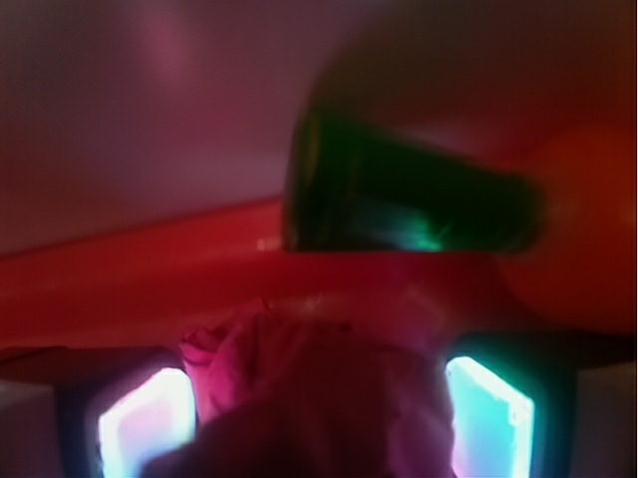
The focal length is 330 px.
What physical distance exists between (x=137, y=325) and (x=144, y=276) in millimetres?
14

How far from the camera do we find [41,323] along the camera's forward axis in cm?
9.2

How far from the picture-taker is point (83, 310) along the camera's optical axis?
0.092 metres

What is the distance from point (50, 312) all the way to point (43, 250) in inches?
0.77

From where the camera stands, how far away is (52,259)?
9.6cm

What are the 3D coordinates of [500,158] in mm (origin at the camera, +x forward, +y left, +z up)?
(84, -52, 22)

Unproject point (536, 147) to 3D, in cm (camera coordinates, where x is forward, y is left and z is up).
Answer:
(8.3, -6.2, 2.5)

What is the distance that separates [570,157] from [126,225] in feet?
0.407

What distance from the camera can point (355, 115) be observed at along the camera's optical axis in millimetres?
67

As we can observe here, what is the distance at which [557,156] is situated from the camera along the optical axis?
82mm

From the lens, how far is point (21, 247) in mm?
96

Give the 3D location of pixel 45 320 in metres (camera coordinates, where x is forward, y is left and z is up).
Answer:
(0.092, 0.077, -0.023)

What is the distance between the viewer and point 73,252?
96 mm

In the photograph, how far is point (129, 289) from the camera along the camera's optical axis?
9.2cm

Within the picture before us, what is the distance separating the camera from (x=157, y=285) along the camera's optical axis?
0.299 ft
